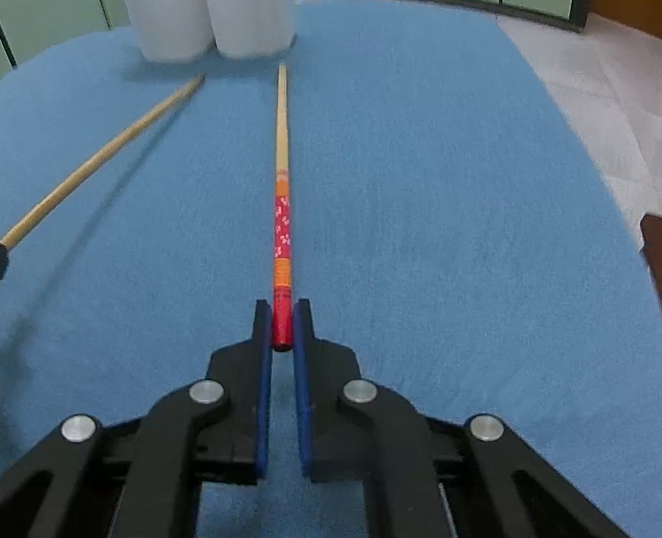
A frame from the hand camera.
<question>Compute the depth of the plain stick in camera coordinates. Use cm.</question>
<answer>Approximately 19.4 cm</answer>
